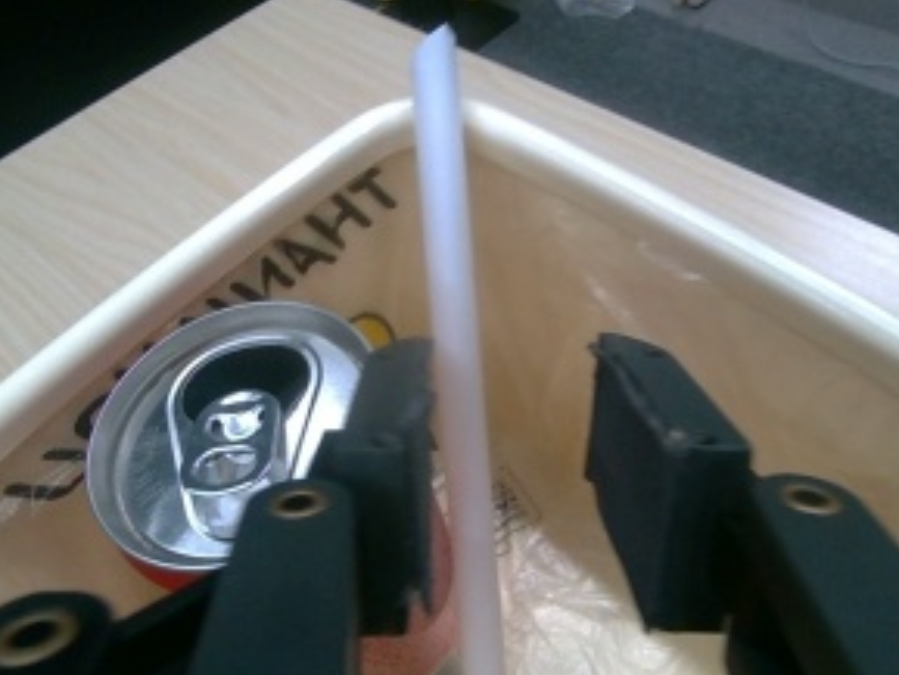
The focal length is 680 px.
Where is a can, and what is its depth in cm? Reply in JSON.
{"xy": [219, 412], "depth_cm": 12.2}
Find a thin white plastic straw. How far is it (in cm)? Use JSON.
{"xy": [440, 129], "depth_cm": 13.4}
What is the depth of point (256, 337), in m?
0.132
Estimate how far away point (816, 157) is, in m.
1.232
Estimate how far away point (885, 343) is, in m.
0.119
